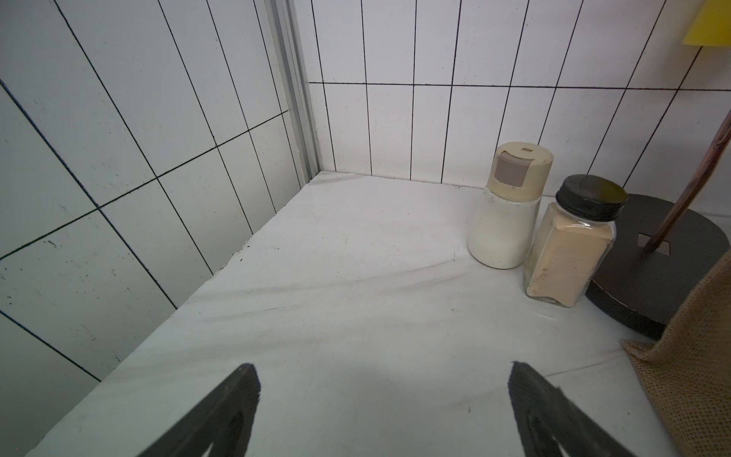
(1) Operator check: the black-lidded jar left or right of TCP?
Solution: right
(2) Tell me how much farther the gripper must advance to line up with the black-lidded jar. Roughly is fine.
Solution: about 10 cm
(3) To grab the white cylinder, do I steer left or right?
Solution: right
